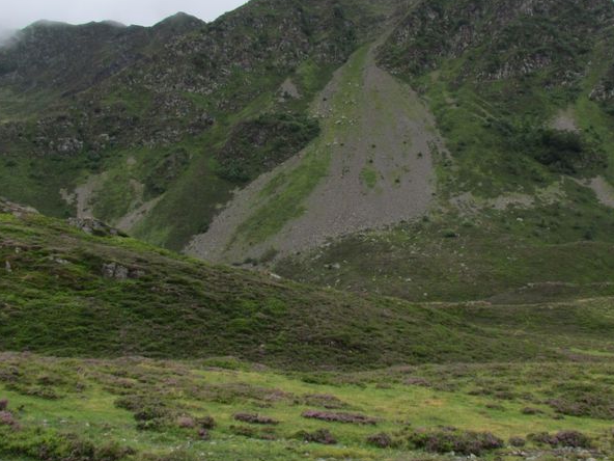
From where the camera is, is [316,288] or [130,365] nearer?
[130,365]

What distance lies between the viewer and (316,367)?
4258 cm

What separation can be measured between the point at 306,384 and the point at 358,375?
16.8ft

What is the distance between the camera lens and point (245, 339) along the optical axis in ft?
152

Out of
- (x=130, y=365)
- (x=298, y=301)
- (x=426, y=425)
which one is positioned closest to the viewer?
(x=426, y=425)

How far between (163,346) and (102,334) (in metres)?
4.67

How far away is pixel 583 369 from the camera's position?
40.1 meters

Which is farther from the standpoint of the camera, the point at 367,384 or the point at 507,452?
the point at 367,384

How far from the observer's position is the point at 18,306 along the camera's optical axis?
4432 centimetres

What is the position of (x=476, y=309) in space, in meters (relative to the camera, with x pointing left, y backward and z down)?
(-25.50, -75.64, 12.00)

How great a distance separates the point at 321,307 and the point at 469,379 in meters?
21.4

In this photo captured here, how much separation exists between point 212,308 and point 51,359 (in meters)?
18.4

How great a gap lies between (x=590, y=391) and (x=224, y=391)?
23305mm

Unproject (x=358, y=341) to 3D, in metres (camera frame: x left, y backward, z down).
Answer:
(-4.98, -48.60, 10.36)

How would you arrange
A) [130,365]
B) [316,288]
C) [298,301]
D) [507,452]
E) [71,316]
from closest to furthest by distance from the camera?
[507,452] → [130,365] → [71,316] → [298,301] → [316,288]

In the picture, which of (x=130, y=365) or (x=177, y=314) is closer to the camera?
(x=130, y=365)

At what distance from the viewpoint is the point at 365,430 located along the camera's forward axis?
77.5 feet

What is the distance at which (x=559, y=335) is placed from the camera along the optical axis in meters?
64.9

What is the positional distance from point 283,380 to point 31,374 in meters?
14.6

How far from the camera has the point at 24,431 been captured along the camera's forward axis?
19119 mm

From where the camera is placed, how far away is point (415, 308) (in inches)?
2561

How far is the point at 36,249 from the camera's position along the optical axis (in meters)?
54.4

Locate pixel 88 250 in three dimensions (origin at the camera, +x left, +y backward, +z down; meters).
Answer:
(21.74, -56.57, 2.13)
